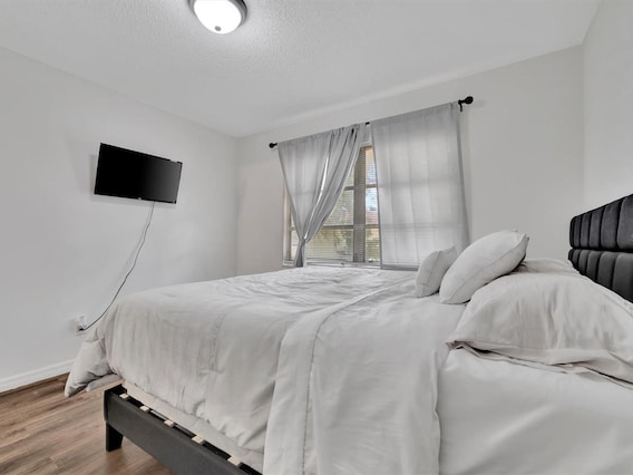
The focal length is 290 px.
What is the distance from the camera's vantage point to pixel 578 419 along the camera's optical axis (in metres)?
0.58

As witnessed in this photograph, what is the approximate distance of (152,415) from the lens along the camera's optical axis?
4.21 ft

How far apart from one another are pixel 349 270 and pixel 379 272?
301 millimetres

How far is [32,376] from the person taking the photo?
232 centimetres

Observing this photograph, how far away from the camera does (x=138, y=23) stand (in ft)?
6.63

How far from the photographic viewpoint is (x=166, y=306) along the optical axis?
1296mm

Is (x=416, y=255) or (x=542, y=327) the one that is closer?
(x=542, y=327)

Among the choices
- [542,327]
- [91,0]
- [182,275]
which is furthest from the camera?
[182,275]

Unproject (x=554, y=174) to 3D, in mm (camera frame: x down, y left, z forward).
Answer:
(-509, -1919, 2360)

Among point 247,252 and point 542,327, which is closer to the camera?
point 542,327

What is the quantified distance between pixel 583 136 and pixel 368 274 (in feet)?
6.47

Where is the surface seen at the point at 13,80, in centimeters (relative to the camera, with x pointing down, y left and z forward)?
(-125, 241, 230)

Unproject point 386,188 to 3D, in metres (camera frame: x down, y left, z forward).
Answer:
(-0.50, -0.72, 3.00)

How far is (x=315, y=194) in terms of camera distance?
3.43 meters

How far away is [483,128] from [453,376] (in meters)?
2.60

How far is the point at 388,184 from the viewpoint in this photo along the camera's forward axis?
2994 millimetres

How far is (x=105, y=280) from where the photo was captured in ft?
9.25

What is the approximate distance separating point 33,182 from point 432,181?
136 inches

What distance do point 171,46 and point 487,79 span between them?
8.81ft

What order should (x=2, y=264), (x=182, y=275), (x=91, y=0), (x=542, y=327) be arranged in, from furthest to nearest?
(x=182, y=275) → (x=2, y=264) → (x=91, y=0) → (x=542, y=327)

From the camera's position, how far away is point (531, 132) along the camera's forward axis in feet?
8.02

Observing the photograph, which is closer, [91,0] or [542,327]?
[542,327]

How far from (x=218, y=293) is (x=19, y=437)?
1464mm
